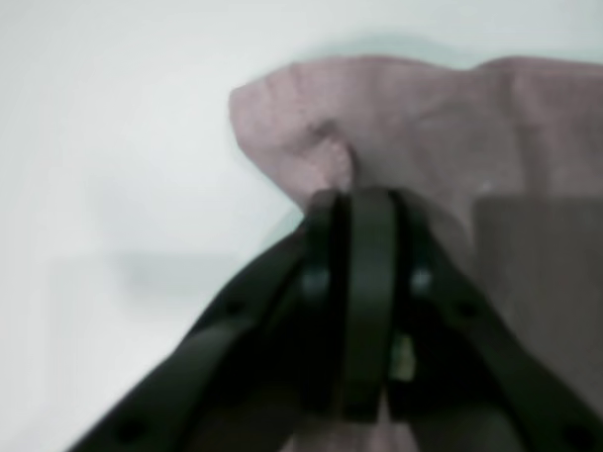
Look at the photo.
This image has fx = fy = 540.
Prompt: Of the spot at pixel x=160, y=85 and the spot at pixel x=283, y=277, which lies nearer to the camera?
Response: the spot at pixel x=283, y=277

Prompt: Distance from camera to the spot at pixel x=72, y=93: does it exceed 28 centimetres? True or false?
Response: false

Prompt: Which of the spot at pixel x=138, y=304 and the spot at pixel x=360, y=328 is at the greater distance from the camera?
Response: the spot at pixel x=138, y=304

